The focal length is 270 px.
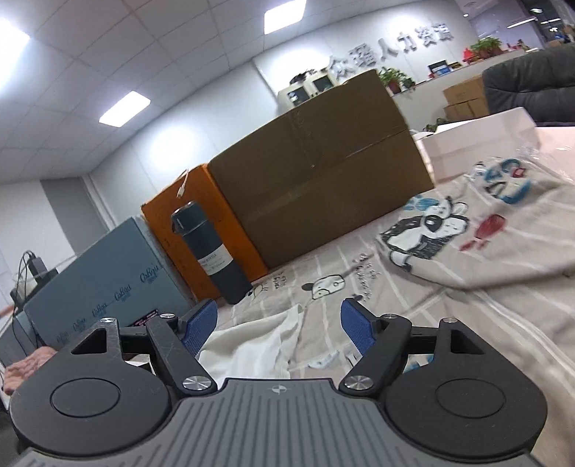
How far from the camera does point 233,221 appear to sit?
58.1 cm

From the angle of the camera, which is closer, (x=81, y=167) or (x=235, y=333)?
(x=235, y=333)

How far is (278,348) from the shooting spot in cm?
30.0

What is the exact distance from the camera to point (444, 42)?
137.12 inches

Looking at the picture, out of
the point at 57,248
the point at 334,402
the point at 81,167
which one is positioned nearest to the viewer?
the point at 334,402

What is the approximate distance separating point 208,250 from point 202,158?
3.768 meters

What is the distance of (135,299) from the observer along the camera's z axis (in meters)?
0.555

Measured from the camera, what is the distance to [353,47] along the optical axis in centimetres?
357.6

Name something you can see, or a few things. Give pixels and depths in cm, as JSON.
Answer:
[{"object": "white box", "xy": [478, 136], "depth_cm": 45.4}, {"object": "dark bottle", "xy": [209, 254], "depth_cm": 51.8}, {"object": "teal box", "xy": [106, 287], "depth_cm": 53.4}, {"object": "large brown cardboard box", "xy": [316, 188], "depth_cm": 55.0}, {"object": "cartoon-print sheet", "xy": [452, 294], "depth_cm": 23.1}, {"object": "orange box", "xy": [170, 244], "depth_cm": 60.8}]

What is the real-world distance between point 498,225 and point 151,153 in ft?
14.795

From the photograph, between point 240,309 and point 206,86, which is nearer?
point 240,309

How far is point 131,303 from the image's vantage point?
0.552 m

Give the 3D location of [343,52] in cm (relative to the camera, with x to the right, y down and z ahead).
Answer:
(90.8, -286.2, 359.7)

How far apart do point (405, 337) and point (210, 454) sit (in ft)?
0.217

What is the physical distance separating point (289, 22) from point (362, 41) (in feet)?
4.407

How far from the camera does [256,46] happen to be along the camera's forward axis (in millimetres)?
3303

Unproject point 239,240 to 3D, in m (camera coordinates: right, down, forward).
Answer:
(-0.104, 0.014, 0.592)

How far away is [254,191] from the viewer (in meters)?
0.568
